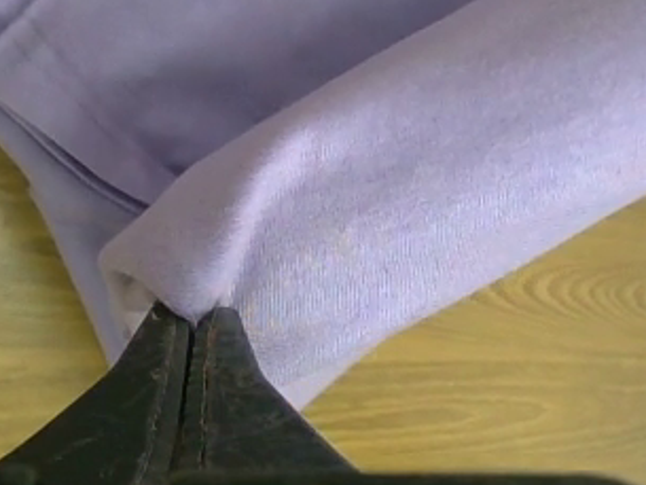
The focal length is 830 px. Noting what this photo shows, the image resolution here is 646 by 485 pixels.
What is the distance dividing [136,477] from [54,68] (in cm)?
16.2

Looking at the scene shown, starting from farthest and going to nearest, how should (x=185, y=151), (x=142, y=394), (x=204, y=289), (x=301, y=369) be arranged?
(x=185, y=151) → (x=301, y=369) → (x=204, y=289) → (x=142, y=394)

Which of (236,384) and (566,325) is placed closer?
(236,384)

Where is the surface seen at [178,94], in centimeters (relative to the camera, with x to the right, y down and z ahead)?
(-4.2, -4.3, 23.5)

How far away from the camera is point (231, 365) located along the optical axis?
4.27 inches

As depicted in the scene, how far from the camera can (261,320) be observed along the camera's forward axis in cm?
14.7

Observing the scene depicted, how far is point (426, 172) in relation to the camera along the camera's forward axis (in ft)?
0.52

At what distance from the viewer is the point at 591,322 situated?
1.547ft

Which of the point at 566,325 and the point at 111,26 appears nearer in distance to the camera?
the point at 111,26

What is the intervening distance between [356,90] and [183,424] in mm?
88

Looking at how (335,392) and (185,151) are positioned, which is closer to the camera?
(185,151)

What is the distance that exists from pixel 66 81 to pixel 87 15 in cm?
1.8

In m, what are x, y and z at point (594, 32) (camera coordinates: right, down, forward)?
(0.054, -0.042, 0.171)

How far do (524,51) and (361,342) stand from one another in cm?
6.6

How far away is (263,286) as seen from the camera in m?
0.15

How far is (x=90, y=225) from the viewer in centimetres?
22.8

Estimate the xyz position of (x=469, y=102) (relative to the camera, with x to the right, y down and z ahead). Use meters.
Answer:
(0.027, -0.027, 0.162)

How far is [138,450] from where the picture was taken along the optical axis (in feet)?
0.26

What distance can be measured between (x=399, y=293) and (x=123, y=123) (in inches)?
4.15

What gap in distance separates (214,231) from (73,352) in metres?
0.14

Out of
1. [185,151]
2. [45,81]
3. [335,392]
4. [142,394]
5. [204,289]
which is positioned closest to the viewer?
[142,394]

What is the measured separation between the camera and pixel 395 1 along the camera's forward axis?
273mm

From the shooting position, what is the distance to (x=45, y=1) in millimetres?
202
